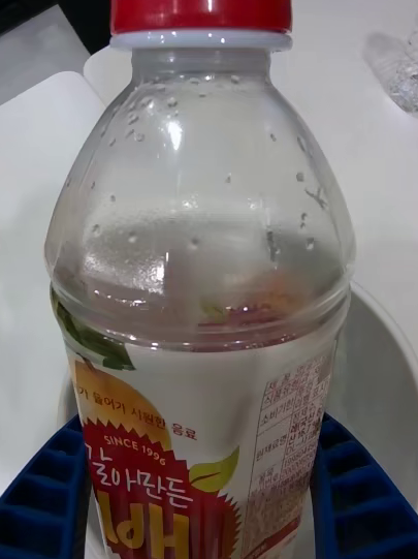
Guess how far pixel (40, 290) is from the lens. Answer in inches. I'd estimate 20.0 in.
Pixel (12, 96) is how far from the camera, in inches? That's 68.0 in.
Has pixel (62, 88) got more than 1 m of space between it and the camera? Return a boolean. False
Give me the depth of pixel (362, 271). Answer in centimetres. 48.4 cm or so.
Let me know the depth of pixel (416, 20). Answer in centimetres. Depth: 60.2 cm.
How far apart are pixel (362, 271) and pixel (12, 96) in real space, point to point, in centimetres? approx 179.0 cm
